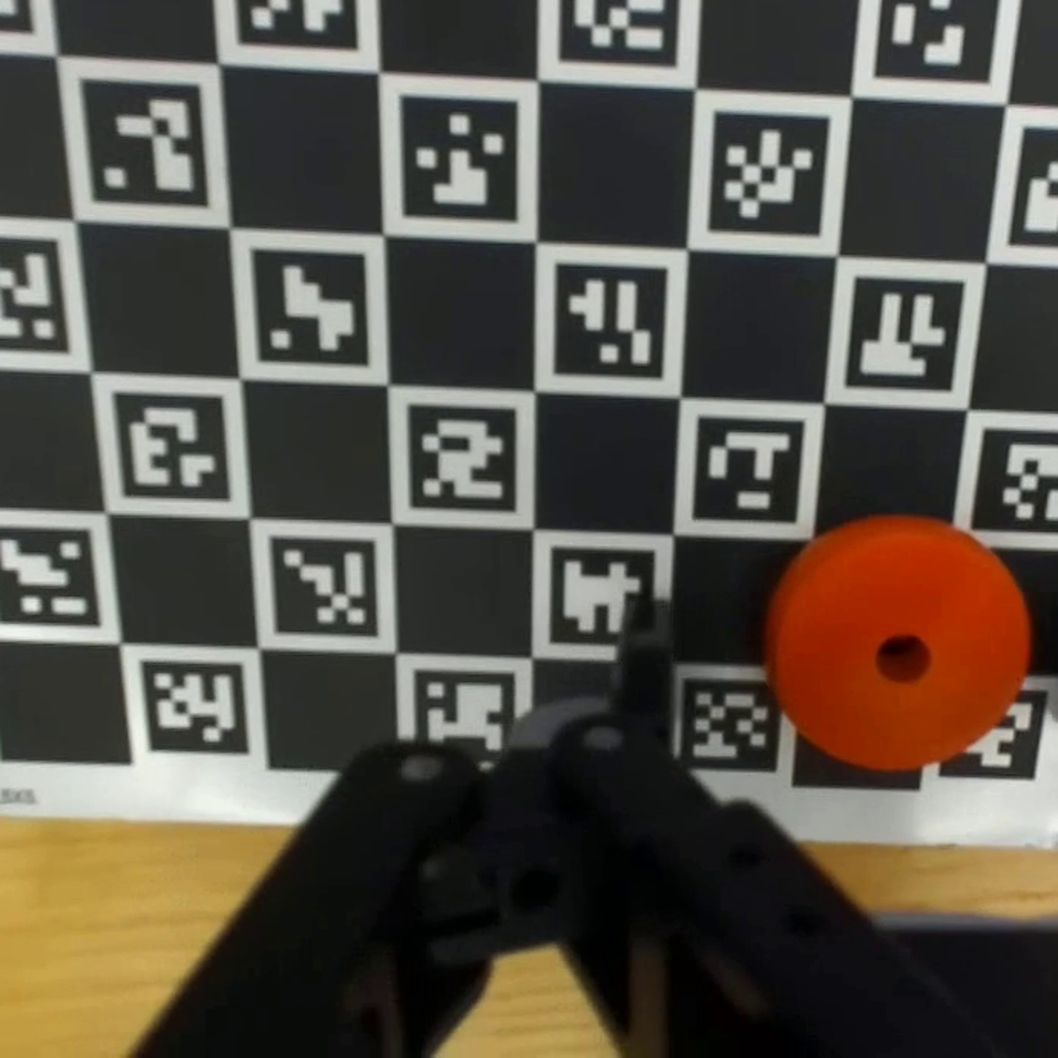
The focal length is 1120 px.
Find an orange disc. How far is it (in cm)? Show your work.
Location: (903, 580)
Opposite edges: (764, 644), (1031, 644)
Size in the image = 1031 - 764 = 267 px
Real size ~ 3.7 cm
Distance from the camera = focal length * real size / size in the image = 1120 * 3.7 / 267 = 15.5 cm
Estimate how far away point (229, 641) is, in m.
0.165
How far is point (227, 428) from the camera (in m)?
0.155
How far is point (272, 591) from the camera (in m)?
0.163
